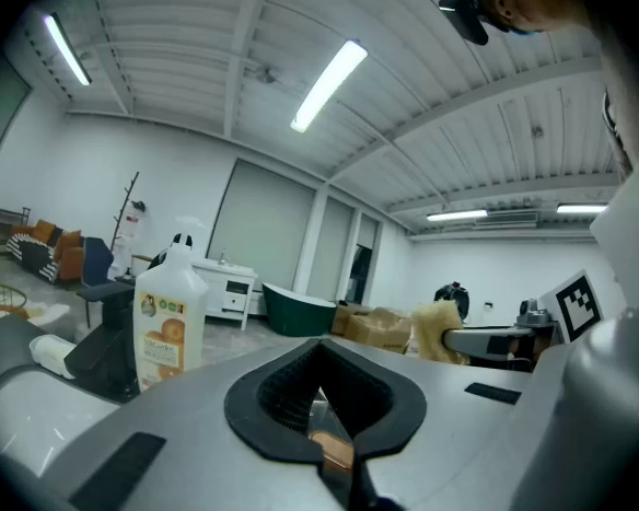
- which of the surface at 308,204 and the surface at 367,256 does the camera see from farther away
- My answer is the surface at 367,256.
- Which is the far one, the surface at 218,229 or the surface at 367,122?
- The surface at 218,229 is deeper.
- Which of these is closer to the viewer: the surface at 272,220 or the surface at 383,329?
- the surface at 383,329
- Where along the depth axis is the surface at 314,141, counting from the camera?
- I'd estimate 2.33m.
- In three-dimensional space, how far apart are the surface at 314,141 and the surface at 383,329?
- Close to 2.98m.
